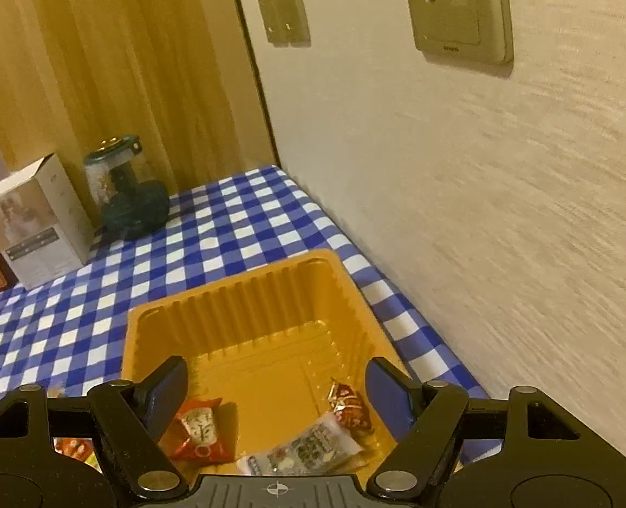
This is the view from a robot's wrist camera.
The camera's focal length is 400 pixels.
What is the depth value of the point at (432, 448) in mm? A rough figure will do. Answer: 66
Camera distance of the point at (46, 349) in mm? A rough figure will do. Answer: 452
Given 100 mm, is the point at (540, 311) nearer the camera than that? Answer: no
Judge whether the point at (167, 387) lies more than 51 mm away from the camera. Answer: yes
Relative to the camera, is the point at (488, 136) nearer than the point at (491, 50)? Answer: no
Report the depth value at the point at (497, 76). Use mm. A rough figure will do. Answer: 190
